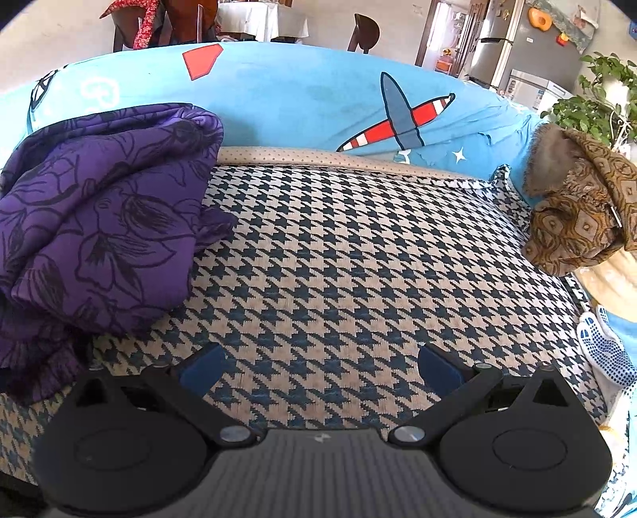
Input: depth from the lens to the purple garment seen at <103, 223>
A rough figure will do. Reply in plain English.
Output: Maybe 0.16 m.
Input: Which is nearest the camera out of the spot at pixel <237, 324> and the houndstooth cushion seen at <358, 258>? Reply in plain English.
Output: Looks like the spot at pixel <237, 324>.
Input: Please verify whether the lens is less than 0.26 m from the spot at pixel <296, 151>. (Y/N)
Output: N.
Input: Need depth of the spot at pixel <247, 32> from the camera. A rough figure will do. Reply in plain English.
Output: Close to 1.27 m.
